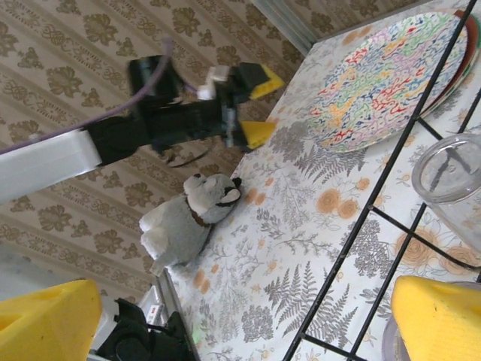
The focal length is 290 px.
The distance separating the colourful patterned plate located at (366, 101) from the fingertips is 17.3 in.
